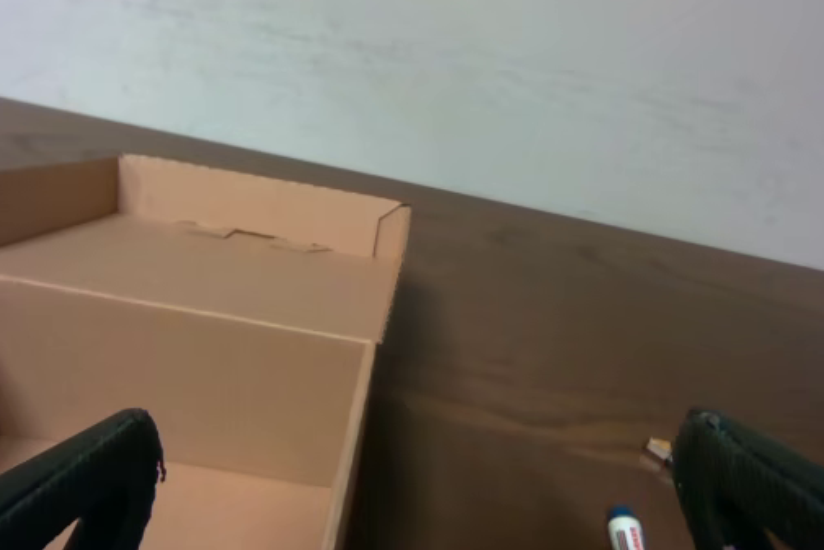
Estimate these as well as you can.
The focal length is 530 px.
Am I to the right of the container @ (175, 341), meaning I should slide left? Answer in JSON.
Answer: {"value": true}
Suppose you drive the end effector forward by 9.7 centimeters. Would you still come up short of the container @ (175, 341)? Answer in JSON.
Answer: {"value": true}
